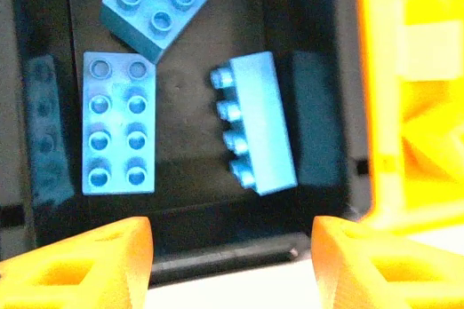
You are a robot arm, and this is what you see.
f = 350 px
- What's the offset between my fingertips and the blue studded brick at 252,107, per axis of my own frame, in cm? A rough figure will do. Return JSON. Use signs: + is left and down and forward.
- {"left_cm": -1, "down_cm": 0, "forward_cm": 7}
